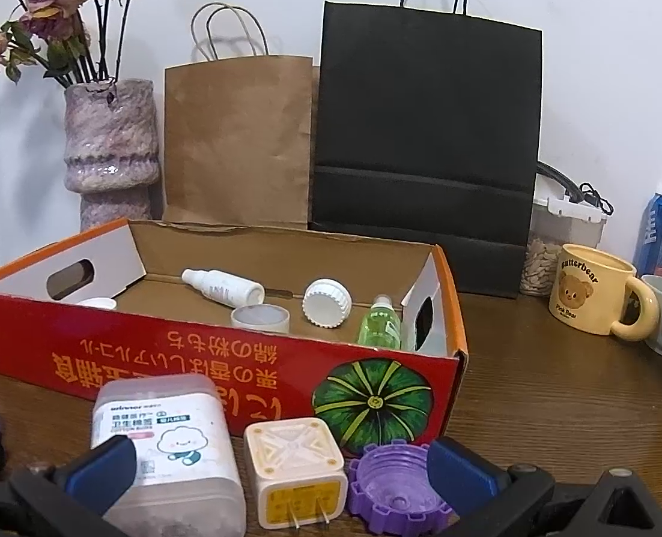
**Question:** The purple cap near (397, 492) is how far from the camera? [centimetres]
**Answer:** 17.5 centimetres

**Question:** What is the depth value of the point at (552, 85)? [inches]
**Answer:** 21.2 inches

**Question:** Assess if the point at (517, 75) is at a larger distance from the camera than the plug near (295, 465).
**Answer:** yes

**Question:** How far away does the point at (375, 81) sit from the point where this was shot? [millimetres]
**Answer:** 464 millimetres

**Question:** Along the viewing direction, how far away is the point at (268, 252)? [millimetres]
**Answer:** 437 millimetres

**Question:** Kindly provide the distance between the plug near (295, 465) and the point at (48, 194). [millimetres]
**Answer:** 696 millimetres

